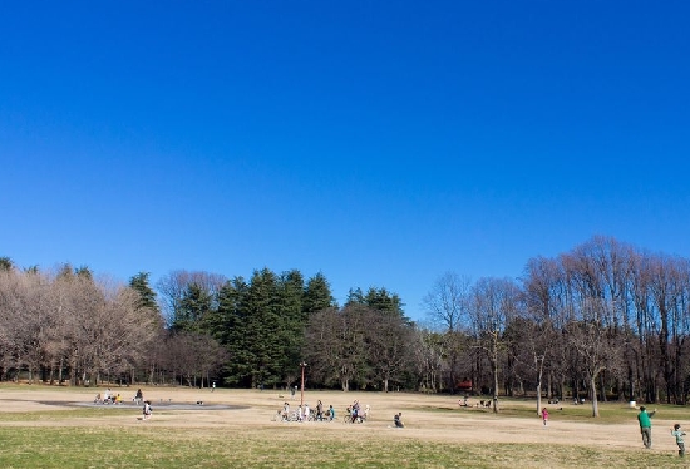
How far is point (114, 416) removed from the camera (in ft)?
141

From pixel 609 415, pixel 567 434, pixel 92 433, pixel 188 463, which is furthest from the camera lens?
pixel 609 415

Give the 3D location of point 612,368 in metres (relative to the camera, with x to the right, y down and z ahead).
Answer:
(26.04, 13.00, 62.34)

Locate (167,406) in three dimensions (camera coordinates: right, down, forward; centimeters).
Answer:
(-1446, 1415, 5598)

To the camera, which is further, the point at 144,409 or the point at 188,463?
the point at 144,409

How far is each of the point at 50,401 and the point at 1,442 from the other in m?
34.0

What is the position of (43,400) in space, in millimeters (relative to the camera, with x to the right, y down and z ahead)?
(-25412, 14048, 58587)

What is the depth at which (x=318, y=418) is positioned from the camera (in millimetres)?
46934

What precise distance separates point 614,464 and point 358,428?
776 inches

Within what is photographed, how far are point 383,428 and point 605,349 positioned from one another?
90.8 ft

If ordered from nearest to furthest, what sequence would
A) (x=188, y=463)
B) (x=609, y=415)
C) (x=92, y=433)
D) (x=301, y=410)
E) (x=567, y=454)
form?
1. (x=188, y=463)
2. (x=567, y=454)
3. (x=92, y=433)
4. (x=301, y=410)
5. (x=609, y=415)

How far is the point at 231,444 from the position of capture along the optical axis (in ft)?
90.0

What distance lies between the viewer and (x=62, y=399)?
6186cm

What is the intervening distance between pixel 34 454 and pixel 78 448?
2401mm

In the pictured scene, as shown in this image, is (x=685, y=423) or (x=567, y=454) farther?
(x=685, y=423)

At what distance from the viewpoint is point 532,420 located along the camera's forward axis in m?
50.1

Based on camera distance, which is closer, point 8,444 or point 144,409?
point 8,444

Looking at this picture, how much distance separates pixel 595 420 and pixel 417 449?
29877mm

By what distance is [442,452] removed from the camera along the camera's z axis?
26.4 m

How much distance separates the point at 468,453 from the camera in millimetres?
25921

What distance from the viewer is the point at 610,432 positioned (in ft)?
131

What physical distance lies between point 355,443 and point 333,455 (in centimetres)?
562

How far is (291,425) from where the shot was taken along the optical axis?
40.7 meters
